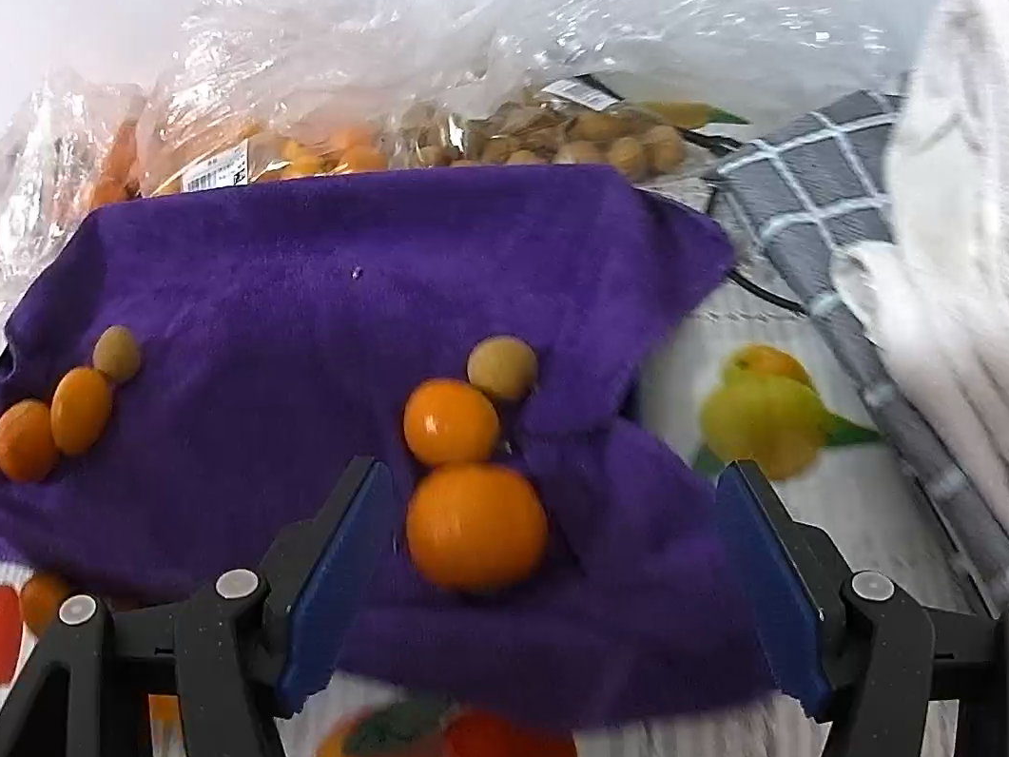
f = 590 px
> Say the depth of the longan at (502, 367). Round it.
21 centimetres
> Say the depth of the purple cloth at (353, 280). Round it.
27 centimetres
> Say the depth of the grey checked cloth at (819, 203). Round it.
24 centimetres
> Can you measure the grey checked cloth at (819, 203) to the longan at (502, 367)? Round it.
16 centimetres
